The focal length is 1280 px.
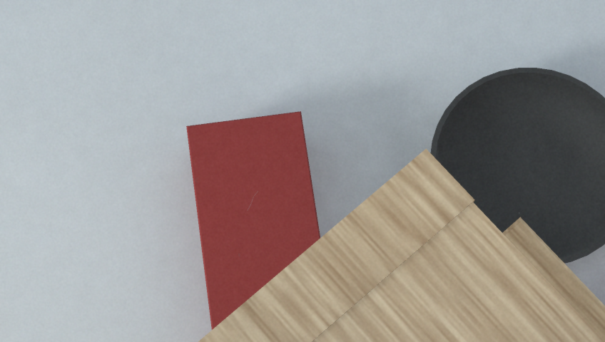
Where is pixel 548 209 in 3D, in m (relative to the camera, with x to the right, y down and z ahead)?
(0.137, 0.022, 0.711)

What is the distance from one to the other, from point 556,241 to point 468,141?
7.4 cm

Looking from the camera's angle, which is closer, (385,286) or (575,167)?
(385,286)

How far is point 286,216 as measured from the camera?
669 mm

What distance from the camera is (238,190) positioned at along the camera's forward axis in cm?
67.3

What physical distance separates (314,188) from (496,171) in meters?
0.103

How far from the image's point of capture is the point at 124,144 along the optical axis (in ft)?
2.367

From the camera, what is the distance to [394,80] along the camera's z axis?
0.736 m

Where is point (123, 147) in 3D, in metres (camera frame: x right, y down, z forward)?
(-0.101, -0.013, 0.721)

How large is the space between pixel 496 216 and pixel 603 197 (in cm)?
6.0

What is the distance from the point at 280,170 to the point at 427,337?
40.0 centimetres

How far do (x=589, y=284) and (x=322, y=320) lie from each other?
45.1cm

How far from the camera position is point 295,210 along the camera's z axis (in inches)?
26.38

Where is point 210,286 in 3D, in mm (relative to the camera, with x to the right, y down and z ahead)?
(-47, 60, 657)

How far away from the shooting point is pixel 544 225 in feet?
2.323

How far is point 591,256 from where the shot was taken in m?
0.707

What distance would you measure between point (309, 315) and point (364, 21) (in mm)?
484

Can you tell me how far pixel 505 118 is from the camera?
72.4 cm

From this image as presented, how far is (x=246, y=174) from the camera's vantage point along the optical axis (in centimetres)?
67.5
